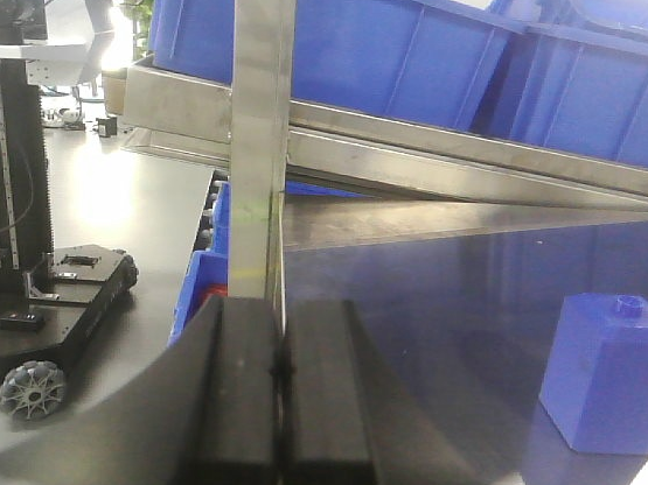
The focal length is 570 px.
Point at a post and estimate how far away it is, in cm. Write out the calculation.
Location: (258, 122)
Edge pixels: (231, 127), (287, 129)
Size in pixels = √((287 − 231)² + (129 − 127)²) = 56 px
Physical size ≈ 6.2 cm
Distance = focal length × physical size ÷ size in pixels = 570 × 6.2 ÷ 56 = 63.1 cm
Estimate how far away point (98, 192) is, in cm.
272.8
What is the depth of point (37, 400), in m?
1.399
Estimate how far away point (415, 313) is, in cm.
42.2
